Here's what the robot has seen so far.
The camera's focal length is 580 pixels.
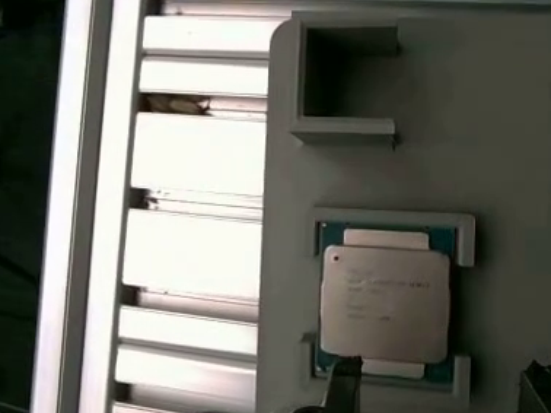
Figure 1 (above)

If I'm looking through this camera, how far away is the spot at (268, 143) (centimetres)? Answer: 20.9 centimetres.
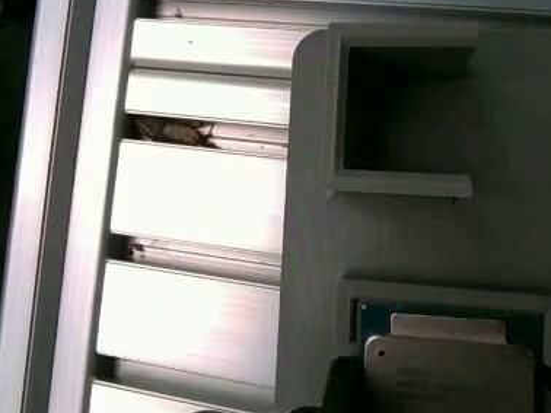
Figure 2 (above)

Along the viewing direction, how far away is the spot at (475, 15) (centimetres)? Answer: 16.0 centimetres.
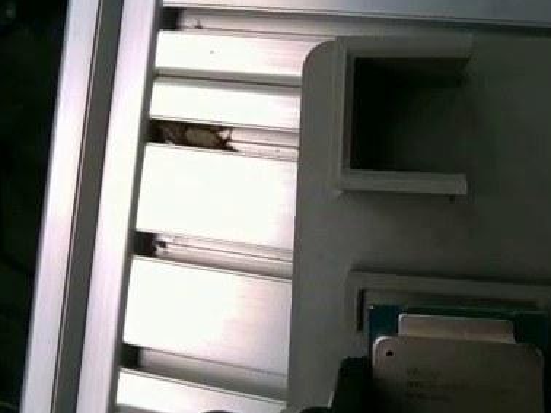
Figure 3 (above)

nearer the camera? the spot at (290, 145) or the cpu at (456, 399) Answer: The cpu at (456, 399).
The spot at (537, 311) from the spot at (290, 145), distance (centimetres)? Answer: 8.6 centimetres.
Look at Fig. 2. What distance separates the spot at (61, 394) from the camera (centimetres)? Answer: 18.5 centimetres.
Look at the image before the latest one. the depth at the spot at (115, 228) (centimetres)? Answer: 18.2 centimetres.
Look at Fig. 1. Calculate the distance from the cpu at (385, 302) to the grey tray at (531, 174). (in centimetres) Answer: 6.4 centimetres.
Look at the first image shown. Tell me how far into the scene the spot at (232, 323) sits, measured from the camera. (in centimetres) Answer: 22.1 centimetres.
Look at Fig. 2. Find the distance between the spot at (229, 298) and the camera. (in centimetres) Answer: 17.4 centimetres.
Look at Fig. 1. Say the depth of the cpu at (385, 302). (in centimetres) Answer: 19.2 centimetres.
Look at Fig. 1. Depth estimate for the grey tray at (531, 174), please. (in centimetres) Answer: 19.1 centimetres.
